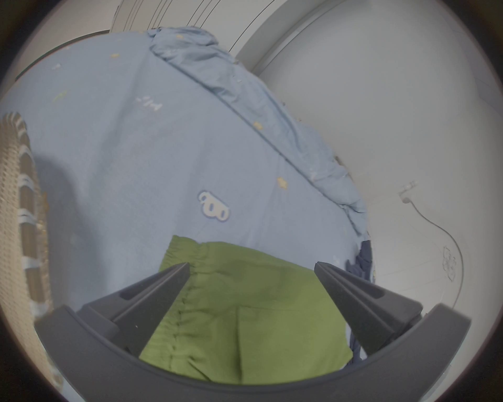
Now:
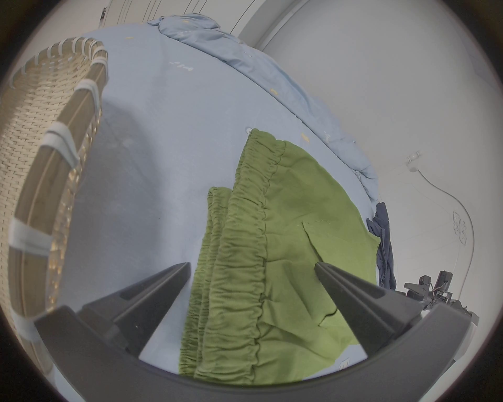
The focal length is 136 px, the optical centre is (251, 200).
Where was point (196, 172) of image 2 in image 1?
[132, 263]
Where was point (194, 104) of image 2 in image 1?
[143, 168]
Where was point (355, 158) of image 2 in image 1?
[344, 195]
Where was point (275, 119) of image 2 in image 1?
[247, 166]
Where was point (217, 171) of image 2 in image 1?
[152, 260]
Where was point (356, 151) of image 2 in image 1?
[346, 186]
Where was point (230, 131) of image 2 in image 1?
[177, 203]
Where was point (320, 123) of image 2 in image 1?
[306, 160]
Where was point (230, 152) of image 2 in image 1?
[170, 234]
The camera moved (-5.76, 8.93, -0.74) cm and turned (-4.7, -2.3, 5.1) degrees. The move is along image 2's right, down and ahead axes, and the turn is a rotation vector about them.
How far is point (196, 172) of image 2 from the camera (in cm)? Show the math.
Same point in image 1: (132, 263)
Lens distortion: too large to triangulate
Depth ~ 11.6 cm
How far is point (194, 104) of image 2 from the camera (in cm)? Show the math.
Same point in image 1: (143, 168)
Lens distortion: too large to triangulate
Depth ~ 14.9 cm
